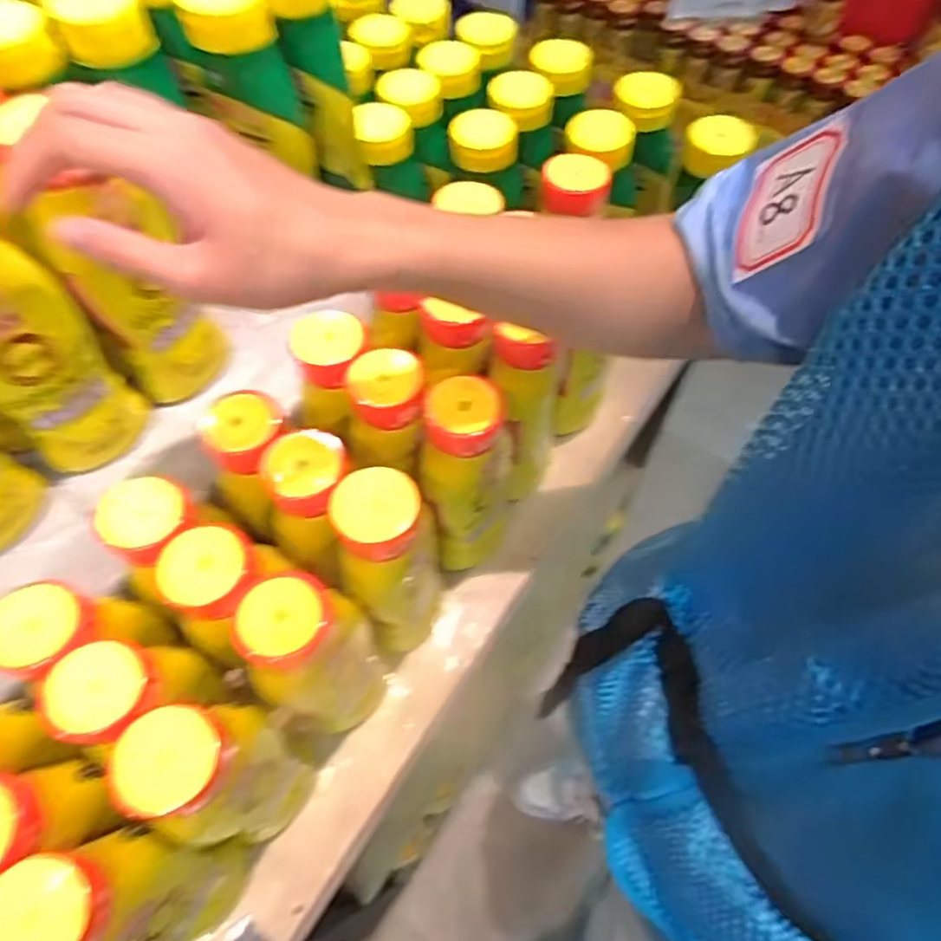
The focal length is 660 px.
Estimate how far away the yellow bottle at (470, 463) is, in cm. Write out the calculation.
Opposite edges: (465, 376), (464, 571)
Real size: about 15.8 cm
Apparent size = sqrt((465 - 464)^2 + (571 - 376)^2) = 195 px
Distance = focal length * real size / apparent size = 660 * 15.8 / 195 = 53.5 cm
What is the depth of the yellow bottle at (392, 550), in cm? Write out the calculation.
Opposite edges: (369, 467), (409, 652)
Real size: about 13.9 cm
Apparent size = sqrt((409 - 369)^2 + (652 - 467)^2) = 189 px
Distance = focal length * real size / apparent size = 660 * 13.9 / 189 = 48.5 cm
